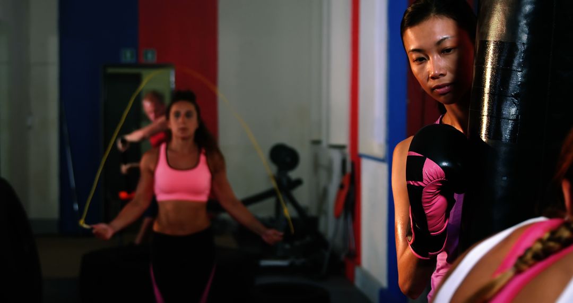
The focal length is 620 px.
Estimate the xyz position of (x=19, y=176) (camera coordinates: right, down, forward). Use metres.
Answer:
(-2.92, 0.28, 6.73)

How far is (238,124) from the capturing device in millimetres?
7242

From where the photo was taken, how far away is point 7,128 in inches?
253

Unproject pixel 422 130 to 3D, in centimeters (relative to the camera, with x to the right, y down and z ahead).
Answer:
(23, -4, 105)

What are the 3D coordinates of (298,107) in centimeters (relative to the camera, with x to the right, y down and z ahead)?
(14, -52, 730)

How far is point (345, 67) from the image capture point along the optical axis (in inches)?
237

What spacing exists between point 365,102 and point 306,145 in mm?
2772

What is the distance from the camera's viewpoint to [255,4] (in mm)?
7215

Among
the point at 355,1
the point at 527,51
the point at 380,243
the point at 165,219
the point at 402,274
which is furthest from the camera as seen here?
the point at 355,1

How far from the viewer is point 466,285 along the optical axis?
65cm

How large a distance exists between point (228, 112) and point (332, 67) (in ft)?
4.86

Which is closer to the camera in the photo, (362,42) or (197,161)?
(197,161)

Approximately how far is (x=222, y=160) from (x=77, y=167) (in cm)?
425

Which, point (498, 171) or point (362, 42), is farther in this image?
point (362, 42)

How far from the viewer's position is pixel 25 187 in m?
6.88

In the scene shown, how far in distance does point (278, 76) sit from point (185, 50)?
112 centimetres

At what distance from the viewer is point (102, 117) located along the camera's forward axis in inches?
263

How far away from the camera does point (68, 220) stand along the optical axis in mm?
6973

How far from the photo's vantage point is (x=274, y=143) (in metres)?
7.25

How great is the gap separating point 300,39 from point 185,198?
4.54 meters

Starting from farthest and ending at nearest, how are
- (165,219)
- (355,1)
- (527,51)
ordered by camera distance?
(355,1), (165,219), (527,51)

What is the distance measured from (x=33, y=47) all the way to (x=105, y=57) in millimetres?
805

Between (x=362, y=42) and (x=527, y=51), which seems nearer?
(x=527, y=51)
